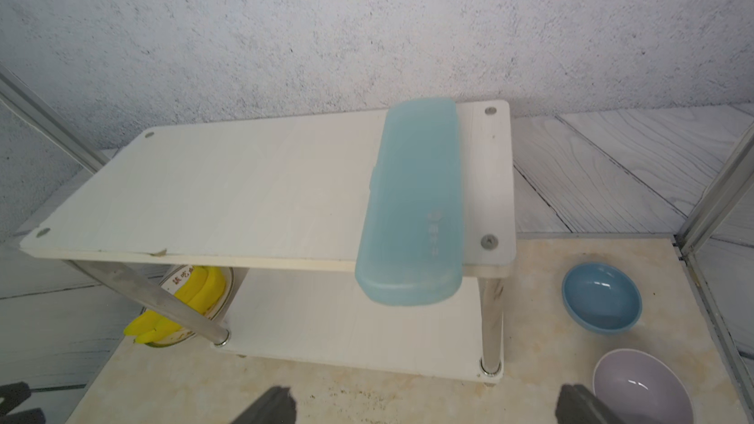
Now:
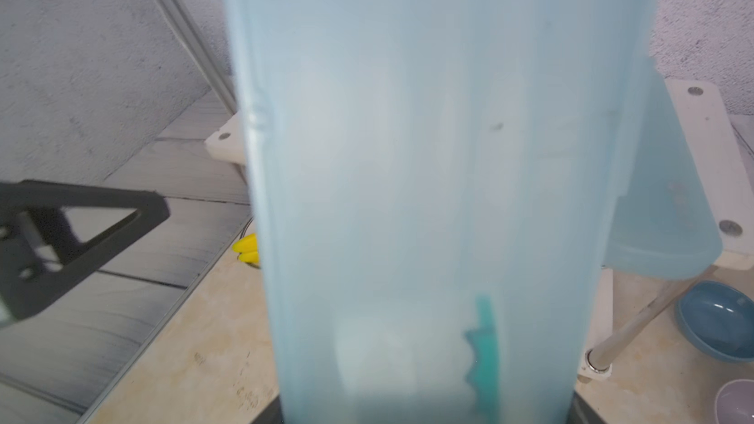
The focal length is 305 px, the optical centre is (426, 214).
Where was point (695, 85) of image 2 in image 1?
[492, 105]
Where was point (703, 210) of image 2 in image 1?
[458, 233]
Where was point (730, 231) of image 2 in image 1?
[488, 245]
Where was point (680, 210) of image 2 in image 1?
[432, 238]
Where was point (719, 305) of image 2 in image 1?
[597, 283]
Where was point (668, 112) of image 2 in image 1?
[449, 140]
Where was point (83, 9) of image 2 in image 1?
out of view
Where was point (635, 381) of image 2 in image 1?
[535, 373]
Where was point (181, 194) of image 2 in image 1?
[60, 286]
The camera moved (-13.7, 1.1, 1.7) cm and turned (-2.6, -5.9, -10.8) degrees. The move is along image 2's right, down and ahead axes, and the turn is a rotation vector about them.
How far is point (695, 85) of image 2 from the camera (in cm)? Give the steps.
In image 1: (492, 105)
Lens distortion: small, but non-square pixels can throw off triangulation
Estimated depth ≈ 29.5 cm
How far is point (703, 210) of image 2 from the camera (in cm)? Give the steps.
In image 1: (458, 233)
Lens distortion: small
With the camera's turn undone = (458, 233) rotated by (2.6, 5.9, 10.8) degrees = (487, 228)
Parallax in x = 487 - 703 = -216 px
Pixels from centre = 487 - 426 = 61 px
Depth = (focal length × move right - pixels from centre × move ahead) / parallax = (305 × (-13.7) - 61 × 1.7) / (-216) = (-4178.5 - 103.7) / (-216) = -4282.2 / (-216) = 19.8 cm
